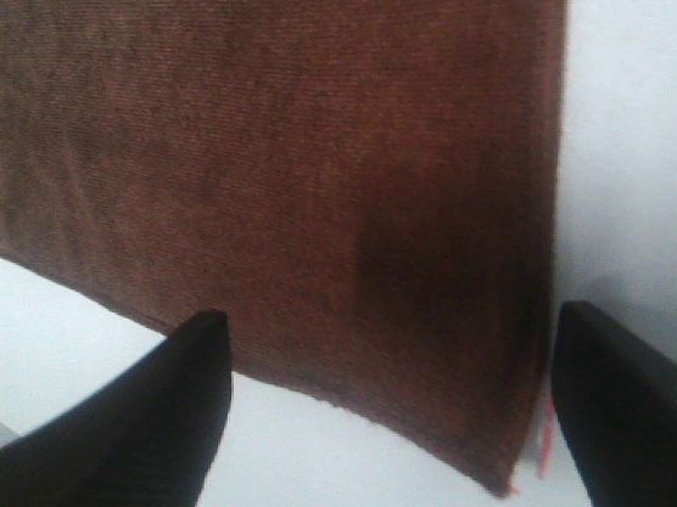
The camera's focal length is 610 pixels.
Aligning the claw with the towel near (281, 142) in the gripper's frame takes 1.0 in left and 1.3 in up.
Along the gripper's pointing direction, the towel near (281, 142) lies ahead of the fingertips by 1.4 in.
